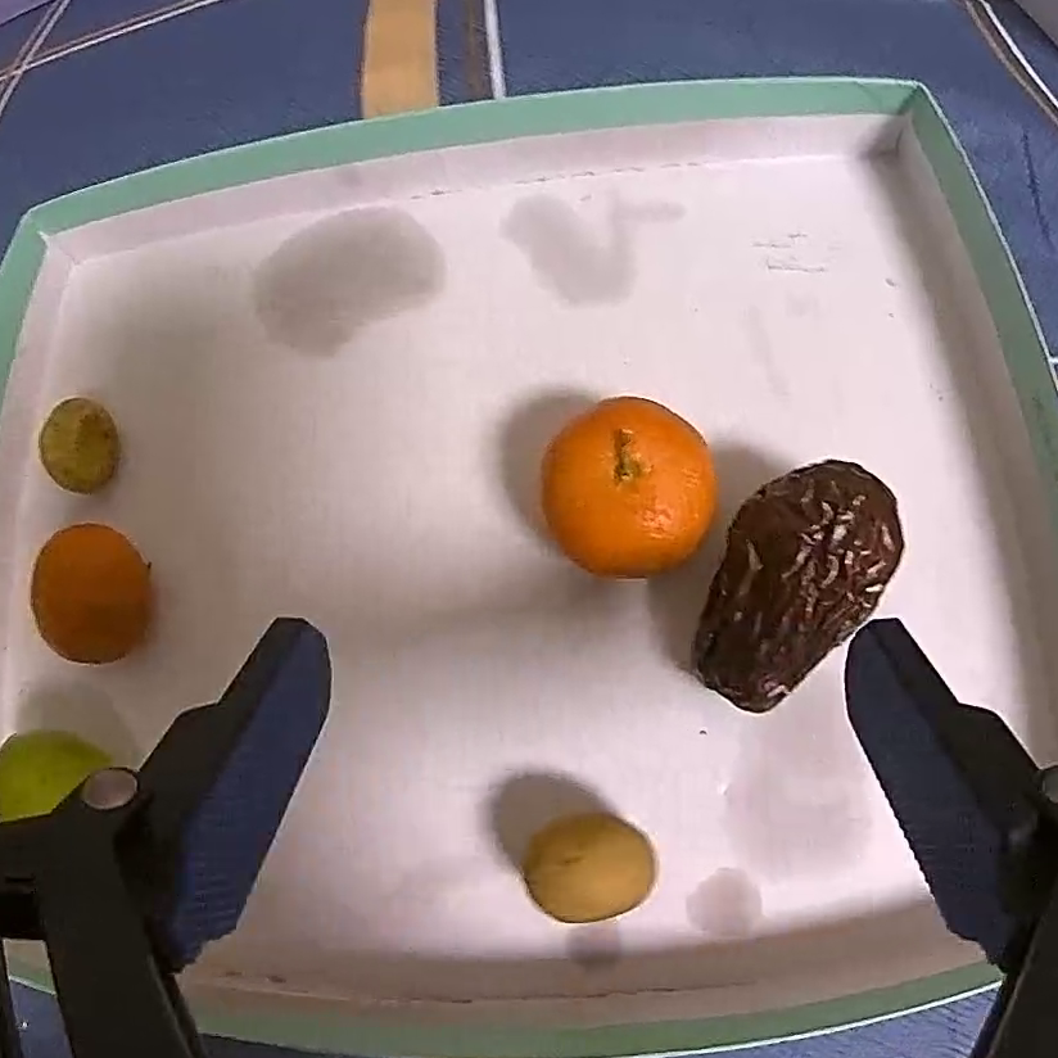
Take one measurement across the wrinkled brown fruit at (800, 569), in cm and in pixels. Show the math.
True span ≈ 5.5 cm
Edges: (734, 703), (854, 464)
Apparent span = sqrt((854 - 734)^2 + (703 - 464)^2) = 267 px
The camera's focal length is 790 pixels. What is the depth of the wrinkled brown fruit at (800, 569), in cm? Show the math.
Distance = focal length * true span / apparent span = 790 * 5.5 / 267 = 16.3 cm
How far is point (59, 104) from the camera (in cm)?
27.3
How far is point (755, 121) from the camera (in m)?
0.218
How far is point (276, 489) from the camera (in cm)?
19.6
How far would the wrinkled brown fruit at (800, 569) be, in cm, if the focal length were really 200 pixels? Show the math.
Distance = focal length * true span / apparent span = 200 * 5.5 / 267 = 4.1 cm
